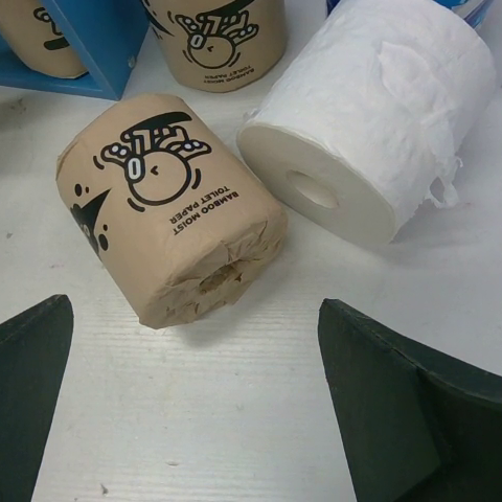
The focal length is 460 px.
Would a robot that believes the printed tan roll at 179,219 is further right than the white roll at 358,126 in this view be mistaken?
Yes.
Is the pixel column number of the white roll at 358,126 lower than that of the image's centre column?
No.
